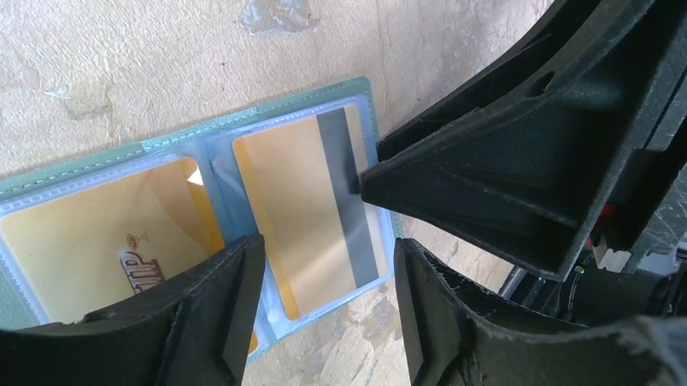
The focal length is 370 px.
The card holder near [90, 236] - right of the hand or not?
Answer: No
